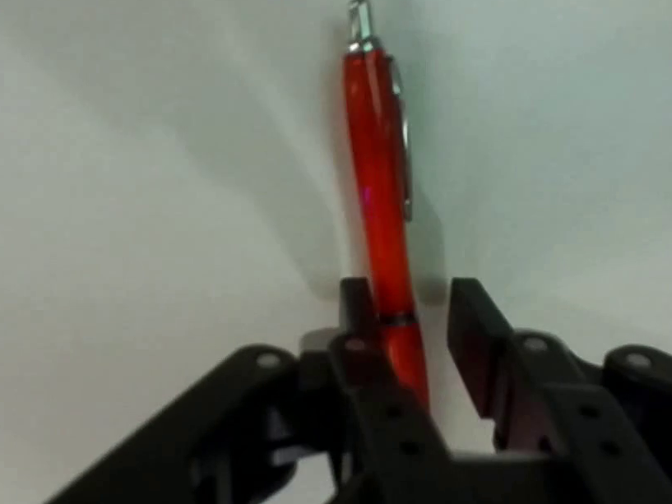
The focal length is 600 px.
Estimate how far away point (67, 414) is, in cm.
18.0
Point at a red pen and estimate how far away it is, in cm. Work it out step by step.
Position in the image: (372, 87)
Opposite edges: (360, 206), (410, 200)
Size in pixels = √((410 - 360)² + (206 - 200)²) = 50 px
Physical size ≈ 1.3 cm
Depth = focal length × physical size / size in pixels = 600 × 1.3 / 50 = 15.6 cm
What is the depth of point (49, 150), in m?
0.168
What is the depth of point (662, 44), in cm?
16.5
